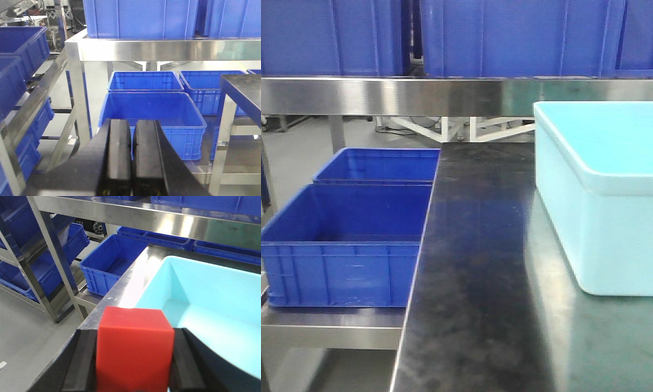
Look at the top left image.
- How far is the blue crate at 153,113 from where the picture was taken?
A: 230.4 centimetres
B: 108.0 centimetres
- B
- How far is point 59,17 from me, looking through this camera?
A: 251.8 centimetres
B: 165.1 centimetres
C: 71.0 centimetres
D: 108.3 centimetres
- D
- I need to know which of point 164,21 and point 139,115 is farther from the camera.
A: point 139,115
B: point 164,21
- A
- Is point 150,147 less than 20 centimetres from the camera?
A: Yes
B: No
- A
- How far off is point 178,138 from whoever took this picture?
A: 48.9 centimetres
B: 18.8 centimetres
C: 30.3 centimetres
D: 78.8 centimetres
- D
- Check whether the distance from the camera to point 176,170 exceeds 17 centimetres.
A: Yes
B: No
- B
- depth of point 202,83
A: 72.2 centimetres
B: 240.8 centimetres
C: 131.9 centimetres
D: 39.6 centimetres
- C
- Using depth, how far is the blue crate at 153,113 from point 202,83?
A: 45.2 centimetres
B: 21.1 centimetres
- A
